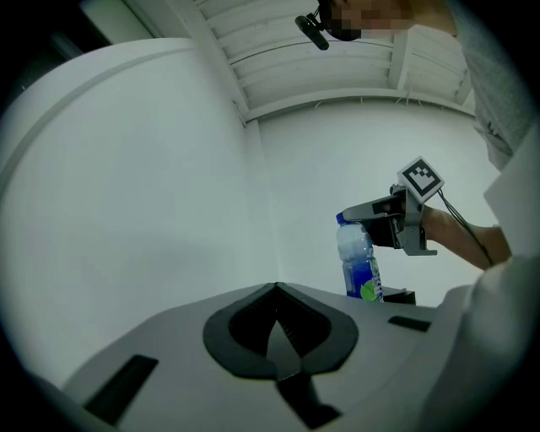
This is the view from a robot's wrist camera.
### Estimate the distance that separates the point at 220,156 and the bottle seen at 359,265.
Measured in 3D, the distance from the point at 220,156 to the bottle seen at 359,265 is 74.7 cm.

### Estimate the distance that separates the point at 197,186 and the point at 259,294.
Measured in 3D, the distance from the point at 197,186 to the point at 259,294 is 46.7 cm.

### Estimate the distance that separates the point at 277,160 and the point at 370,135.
Measured in 3D, the distance from the point at 277,160 to the point at 370,135 is 94.0 cm.

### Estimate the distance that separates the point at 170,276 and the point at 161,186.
Measured in 3D, the distance from the point at 170,276 to the point at 161,186 is 24.0 cm.

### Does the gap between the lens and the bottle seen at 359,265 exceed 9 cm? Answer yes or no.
Yes

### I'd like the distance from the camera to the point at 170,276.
In camera coordinates, the point at 170,276 has a depth of 25.4 cm.

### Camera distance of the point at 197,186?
Judging by eye, the point at 197,186 is 43.3 cm from the camera.

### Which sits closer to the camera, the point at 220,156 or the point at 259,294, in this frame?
Comparing the point at 220,156 with the point at 259,294, the nearer to the camera is the point at 259,294.

